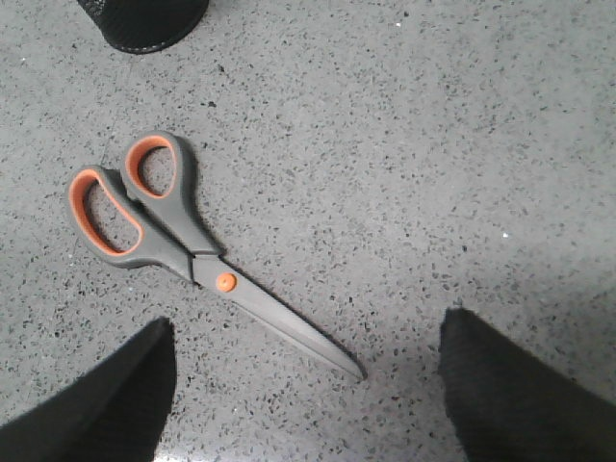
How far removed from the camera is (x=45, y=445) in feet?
0.216

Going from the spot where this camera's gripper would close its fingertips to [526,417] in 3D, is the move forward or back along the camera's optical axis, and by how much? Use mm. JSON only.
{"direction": "back", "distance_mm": 41}

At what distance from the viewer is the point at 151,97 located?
1.012 ft

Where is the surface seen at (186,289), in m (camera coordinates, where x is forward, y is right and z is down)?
(0.250, -0.066, 0.036)

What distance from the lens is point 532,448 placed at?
0.074 metres

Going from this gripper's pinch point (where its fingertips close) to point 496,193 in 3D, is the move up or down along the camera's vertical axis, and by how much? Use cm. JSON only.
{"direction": "up", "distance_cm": 4.5}

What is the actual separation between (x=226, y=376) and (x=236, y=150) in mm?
127

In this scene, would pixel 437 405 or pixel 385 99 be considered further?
pixel 385 99

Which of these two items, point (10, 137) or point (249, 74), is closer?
point (249, 74)

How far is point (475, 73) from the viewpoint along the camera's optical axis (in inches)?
10.30

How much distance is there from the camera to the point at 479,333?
0.098 m

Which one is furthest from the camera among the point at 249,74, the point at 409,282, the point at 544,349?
the point at 249,74

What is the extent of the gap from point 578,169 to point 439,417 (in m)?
0.134

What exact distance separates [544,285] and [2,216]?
1.017 feet

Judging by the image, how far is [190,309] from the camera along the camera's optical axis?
0.805 feet

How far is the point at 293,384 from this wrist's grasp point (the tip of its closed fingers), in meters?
0.112

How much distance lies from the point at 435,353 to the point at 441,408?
23 mm

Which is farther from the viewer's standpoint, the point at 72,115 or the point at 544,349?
the point at 72,115

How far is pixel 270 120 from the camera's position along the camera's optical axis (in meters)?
0.280

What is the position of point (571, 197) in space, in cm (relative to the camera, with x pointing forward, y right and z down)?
(22.4, 12.2, -1.1)

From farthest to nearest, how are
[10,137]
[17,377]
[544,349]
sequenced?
[10,137]
[17,377]
[544,349]

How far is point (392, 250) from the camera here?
0.766ft

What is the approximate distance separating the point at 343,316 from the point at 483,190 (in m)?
0.094

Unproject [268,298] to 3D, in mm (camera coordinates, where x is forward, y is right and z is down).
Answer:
(233, -22, 38)

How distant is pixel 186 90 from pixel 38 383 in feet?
0.617

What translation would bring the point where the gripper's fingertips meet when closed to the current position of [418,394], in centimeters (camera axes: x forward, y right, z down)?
(8.9, 4.6, 4.4)

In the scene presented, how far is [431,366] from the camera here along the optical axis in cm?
21.0
